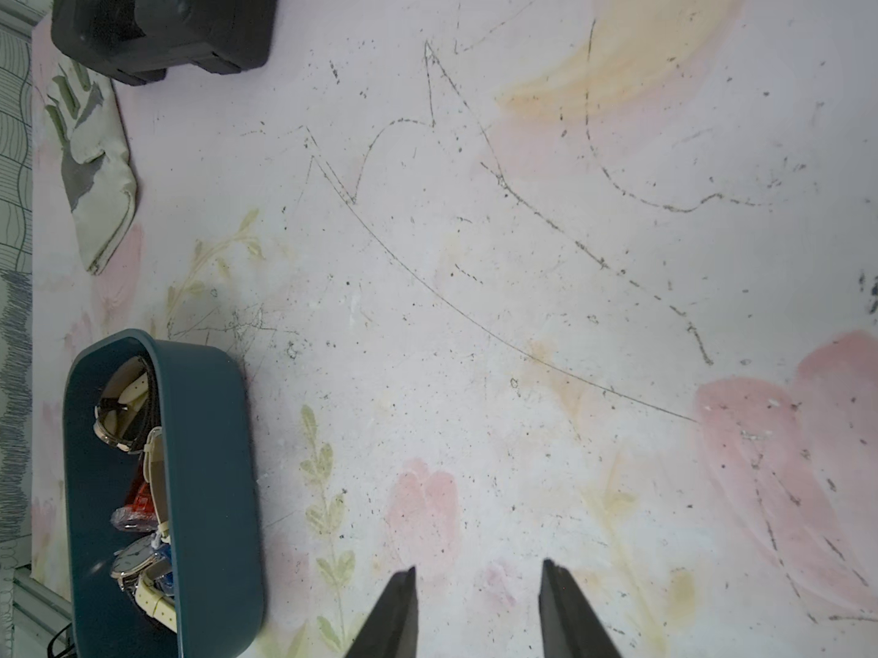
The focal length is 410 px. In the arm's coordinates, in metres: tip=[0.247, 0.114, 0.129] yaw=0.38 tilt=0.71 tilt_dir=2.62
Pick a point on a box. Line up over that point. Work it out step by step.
Box: at (212, 509)
Spot straight below the gripper: (590, 488)
Offset right in the picture ≈ -0.249 m
Offset up in the picture ≈ -0.034 m
Picture right, in the arm's axes = (cos(yaw), sin(yaw)) = (cos(0.38), sin(0.38)) = (0.929, 0.371)
Picture up, in the arm's axes = (-sin(yaw), cos(yaw)) = (-0.371, 0.929)
Move = offset right × picture right + offset up × picture up = -0.249 × (0.929, 0.371) + (-0.034) × (-0.371, 0.929) = (-0.219, -0.124) m
Goal = tip + move = (0.247, 0.114) + (-0.219, -0.124) = (0.028, -0.010) m
Distance to move = √((-0.219)² + (-0.124)²) = 0.252 m
Lined up before the move (within 0.02 m)? 0.252 ≥ 0.02, so no
